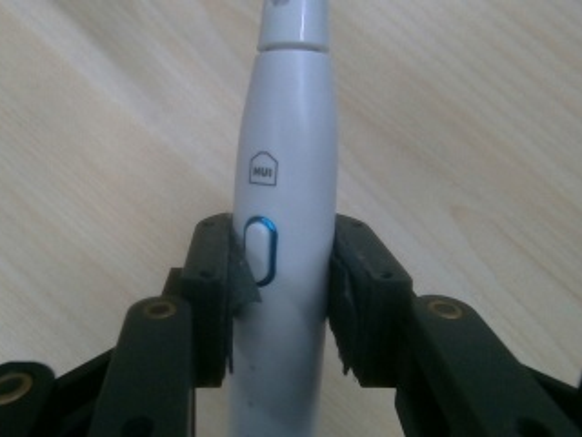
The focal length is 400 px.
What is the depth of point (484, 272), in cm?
17.4
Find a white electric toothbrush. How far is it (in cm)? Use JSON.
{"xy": [286, 157], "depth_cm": 8.6}
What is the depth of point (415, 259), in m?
0.173
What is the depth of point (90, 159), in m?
0.170
